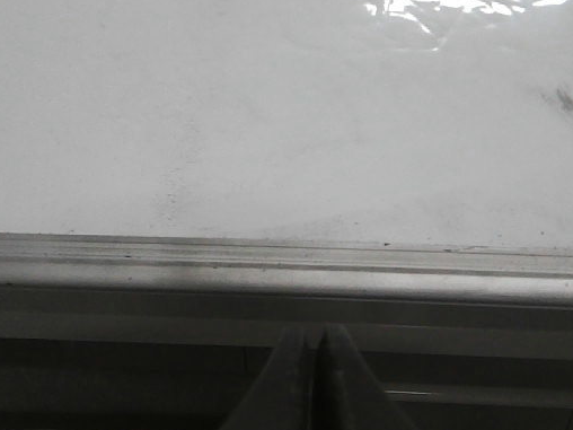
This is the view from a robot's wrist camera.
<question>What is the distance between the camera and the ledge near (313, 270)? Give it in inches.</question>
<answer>8.3 in</answer>
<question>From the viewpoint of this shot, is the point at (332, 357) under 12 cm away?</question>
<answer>Yes</answer>
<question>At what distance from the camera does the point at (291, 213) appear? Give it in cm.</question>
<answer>21.6 cm</answer>
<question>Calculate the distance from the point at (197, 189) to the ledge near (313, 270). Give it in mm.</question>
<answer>56 mm</answer>
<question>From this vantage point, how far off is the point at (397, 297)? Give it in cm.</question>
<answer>20.6 cm</answer>
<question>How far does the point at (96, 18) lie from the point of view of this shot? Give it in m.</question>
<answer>0.231 m</answer>
